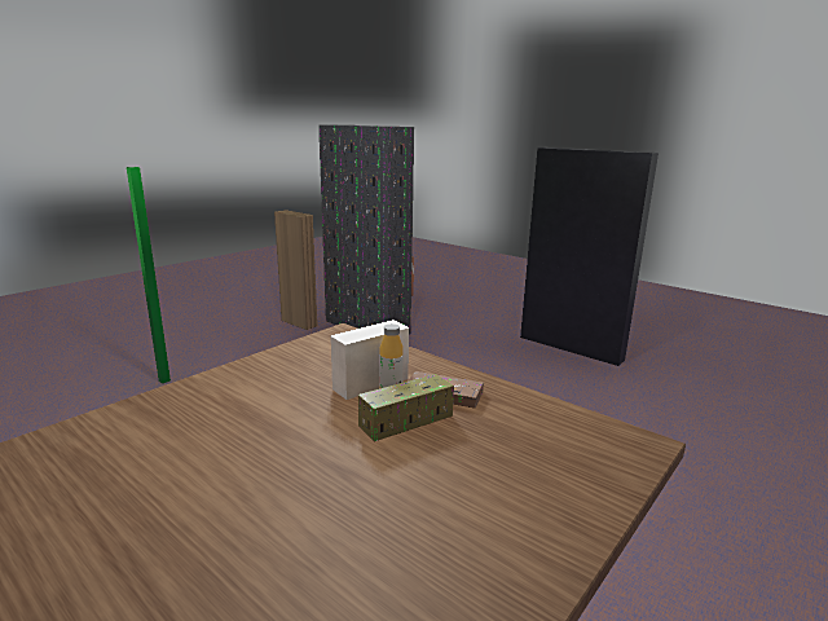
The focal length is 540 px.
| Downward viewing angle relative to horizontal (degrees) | 19 |
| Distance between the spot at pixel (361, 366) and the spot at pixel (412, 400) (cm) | 15.7 |
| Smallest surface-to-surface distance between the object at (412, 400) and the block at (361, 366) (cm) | 9.6 |
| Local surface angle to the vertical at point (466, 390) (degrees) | 88 |
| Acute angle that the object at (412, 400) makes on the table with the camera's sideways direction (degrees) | 32 |
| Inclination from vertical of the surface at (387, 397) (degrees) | 88 |
